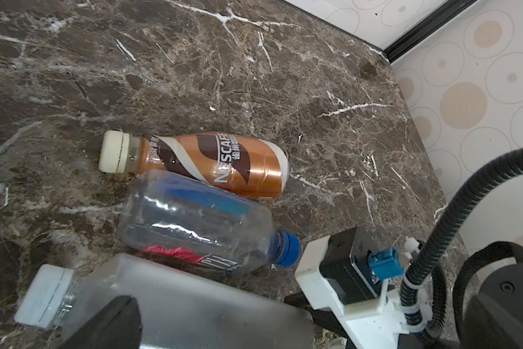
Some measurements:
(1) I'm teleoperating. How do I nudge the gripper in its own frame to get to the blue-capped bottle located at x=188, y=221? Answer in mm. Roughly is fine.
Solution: Left 82 millimetres, down 81 millimetres, forward 132 millimetres
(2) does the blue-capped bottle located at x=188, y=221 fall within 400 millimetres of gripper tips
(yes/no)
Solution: Yes
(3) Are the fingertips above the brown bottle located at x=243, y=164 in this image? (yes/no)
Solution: No
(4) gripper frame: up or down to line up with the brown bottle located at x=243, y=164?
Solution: Down
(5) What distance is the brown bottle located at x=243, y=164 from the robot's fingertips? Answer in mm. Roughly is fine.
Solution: Approx. 215 millimetres
